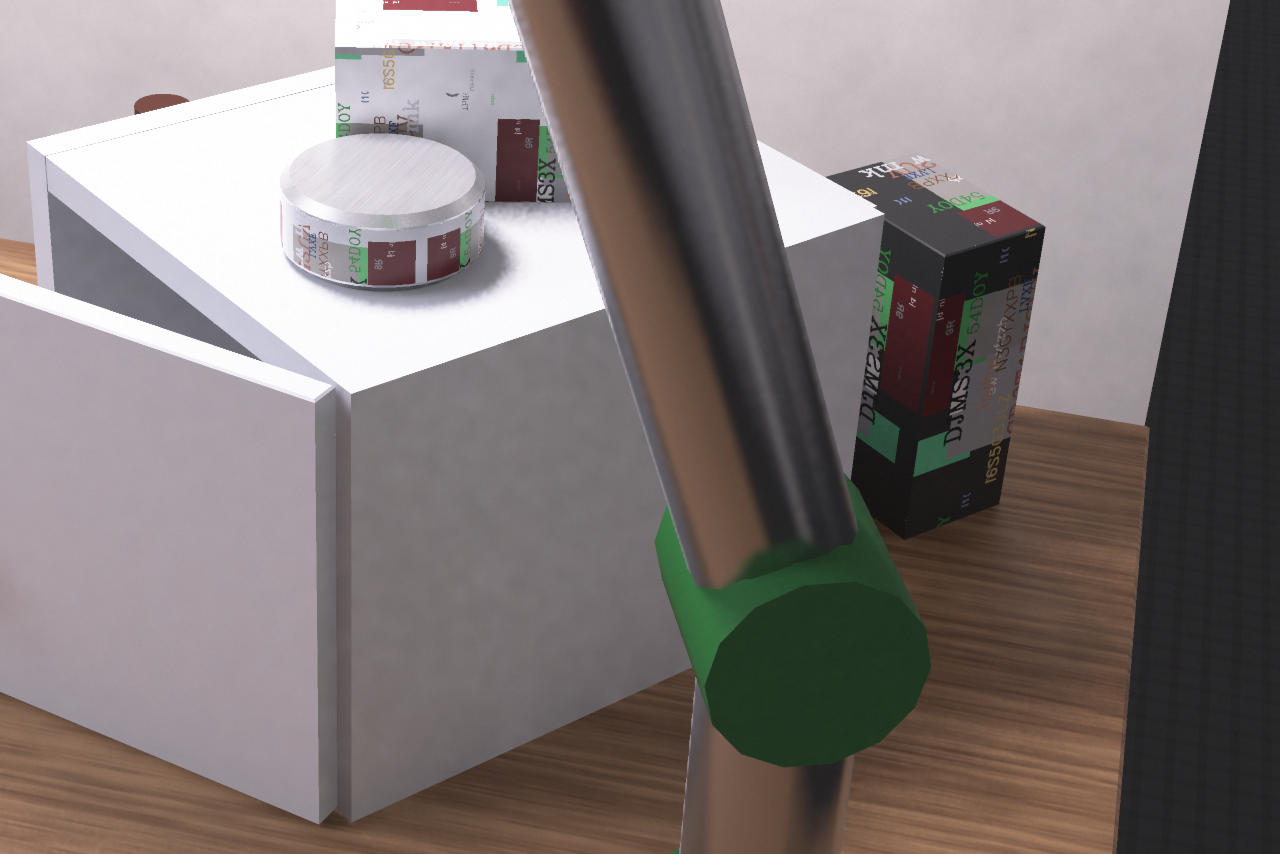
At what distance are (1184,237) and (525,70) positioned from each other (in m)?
2.783

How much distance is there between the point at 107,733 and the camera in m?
1.060

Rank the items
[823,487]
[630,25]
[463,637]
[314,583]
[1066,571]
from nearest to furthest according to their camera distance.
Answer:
[630,25] < [823,487] < [314,583] < [463,637] < [1066,571]

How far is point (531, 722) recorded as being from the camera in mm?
1075

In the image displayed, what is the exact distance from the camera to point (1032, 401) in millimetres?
1620

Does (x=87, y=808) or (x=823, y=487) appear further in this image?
(x=87, y=808)

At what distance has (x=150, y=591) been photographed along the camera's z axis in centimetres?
100.4

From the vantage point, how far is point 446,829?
102.7 cm

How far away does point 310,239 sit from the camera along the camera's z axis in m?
0.979

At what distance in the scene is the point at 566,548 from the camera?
1037 millimetres

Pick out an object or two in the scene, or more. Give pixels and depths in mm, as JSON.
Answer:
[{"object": "can", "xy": [382, 212], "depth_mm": 970}]

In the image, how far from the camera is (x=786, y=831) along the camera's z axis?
87.7 centimetres

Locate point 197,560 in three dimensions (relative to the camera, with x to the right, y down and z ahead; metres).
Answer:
(-0.180, 0.054, 0.981)

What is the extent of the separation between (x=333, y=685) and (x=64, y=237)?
0.258 meters

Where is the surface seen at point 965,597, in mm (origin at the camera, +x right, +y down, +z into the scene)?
(161, 85, 1196)

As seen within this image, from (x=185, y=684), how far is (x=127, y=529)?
2.92 inches

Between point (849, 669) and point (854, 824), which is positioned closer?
point (849, 669)

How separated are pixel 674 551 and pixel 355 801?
0.236 meters
